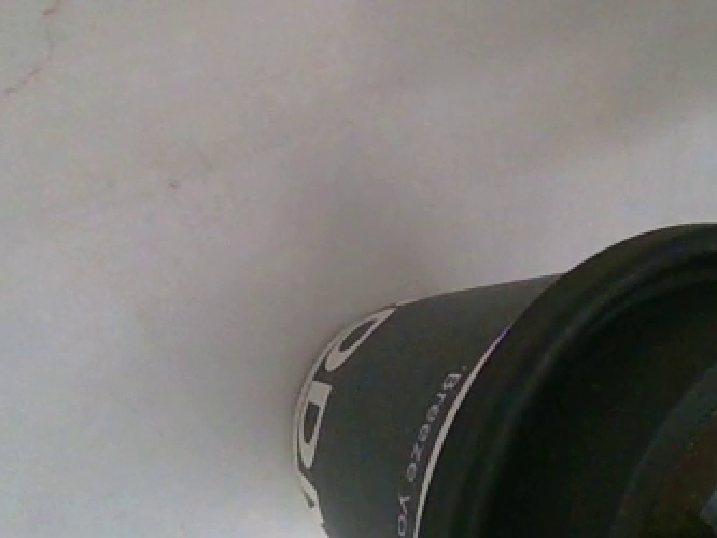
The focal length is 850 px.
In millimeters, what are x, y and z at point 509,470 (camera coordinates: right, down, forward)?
(17, 23, 97)

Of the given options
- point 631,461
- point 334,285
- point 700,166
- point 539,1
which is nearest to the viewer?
point 631,461

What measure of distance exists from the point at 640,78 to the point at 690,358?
0.177 m

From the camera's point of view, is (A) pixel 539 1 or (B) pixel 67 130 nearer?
(B) pixel 67 130

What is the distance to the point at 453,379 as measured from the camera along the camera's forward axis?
0.119 meters

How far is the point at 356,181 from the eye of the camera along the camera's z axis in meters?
0.209

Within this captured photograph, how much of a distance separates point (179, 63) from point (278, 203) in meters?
0.038

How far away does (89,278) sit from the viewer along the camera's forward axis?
0.593ft

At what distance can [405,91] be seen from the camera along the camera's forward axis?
216 millimetres

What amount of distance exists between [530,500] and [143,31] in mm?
139

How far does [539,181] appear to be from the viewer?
232mm

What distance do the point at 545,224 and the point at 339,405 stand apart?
96mm

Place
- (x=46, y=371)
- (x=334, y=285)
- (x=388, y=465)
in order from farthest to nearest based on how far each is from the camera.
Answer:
(x=334, y=285) → (x=46, y=371) → (x=388, y=465)

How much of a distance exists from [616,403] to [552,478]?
11 millimetres

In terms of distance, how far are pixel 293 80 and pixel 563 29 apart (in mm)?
83

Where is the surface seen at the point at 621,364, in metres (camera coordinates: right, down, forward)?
(0.030, 0.011, 0.097)

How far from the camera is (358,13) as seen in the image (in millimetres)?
211

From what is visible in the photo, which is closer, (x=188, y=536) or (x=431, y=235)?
(x=188, y=536)

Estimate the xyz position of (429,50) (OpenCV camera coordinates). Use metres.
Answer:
(0.018, -0.056, 0.219)

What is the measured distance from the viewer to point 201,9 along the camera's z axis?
0.637ft

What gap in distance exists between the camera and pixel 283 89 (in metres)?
0.202

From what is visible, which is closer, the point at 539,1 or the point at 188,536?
the point at 188,536

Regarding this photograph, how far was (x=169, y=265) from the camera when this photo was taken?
18.8 cm
